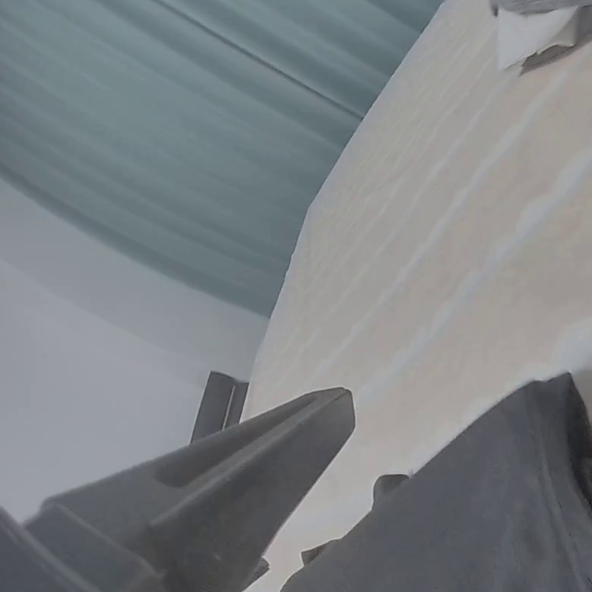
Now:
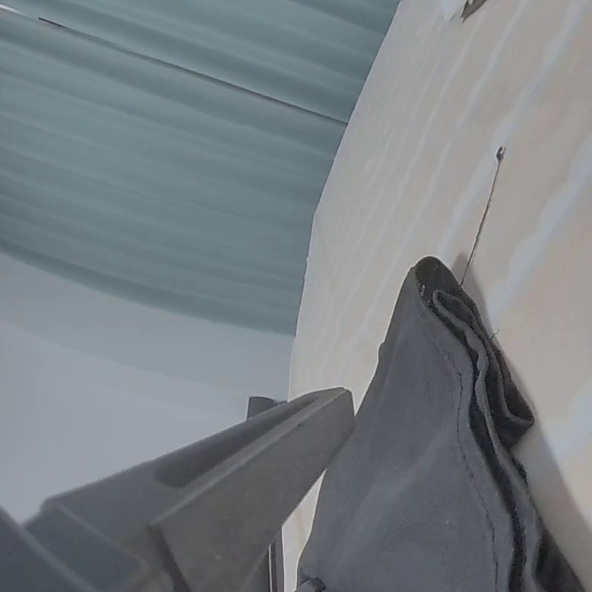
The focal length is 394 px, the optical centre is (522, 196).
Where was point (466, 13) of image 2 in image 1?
[530, 64]
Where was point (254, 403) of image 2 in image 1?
[216, 379]
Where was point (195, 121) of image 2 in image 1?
[205, 83]
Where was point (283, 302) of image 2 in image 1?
[261, 283]
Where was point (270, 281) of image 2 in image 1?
[253, 259]
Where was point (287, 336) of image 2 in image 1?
[260, 317]
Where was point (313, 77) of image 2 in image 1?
[335, 62]
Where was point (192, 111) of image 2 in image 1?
[203, 71]
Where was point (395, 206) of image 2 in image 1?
[389, 298]
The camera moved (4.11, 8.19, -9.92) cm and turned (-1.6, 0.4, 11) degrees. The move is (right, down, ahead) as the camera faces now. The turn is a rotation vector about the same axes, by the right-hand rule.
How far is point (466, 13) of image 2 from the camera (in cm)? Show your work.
Same point in image 1: (530, 64)
Lens distortion: too large to triangulate
Depth ≈ 37.8 cm
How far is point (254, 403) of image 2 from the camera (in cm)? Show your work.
Same point in image 1: (216, 379)
Lens distortion: too large to triangulate
Depth ≈ 187.7 cm
